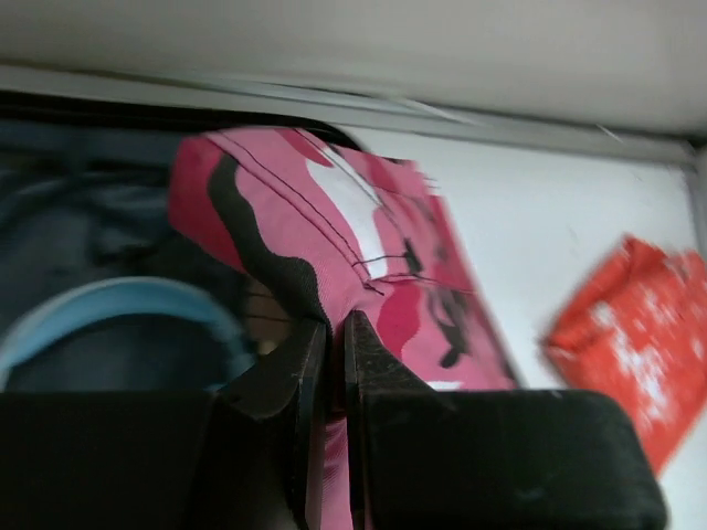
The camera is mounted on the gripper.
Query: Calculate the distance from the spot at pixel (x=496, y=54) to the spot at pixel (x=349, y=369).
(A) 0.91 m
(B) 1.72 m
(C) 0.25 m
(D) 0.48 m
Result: (D) 0.48 m
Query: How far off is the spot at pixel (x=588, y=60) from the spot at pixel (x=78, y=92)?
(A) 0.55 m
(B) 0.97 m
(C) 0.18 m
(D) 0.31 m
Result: (A) 0.55 m
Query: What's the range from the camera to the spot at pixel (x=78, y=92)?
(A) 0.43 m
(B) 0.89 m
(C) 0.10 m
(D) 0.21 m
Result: (A) 0.43 m
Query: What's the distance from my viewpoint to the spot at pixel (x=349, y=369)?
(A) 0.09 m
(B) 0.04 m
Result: (A) 0.09 m
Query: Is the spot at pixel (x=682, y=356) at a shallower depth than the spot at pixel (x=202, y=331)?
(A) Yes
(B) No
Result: (B) No
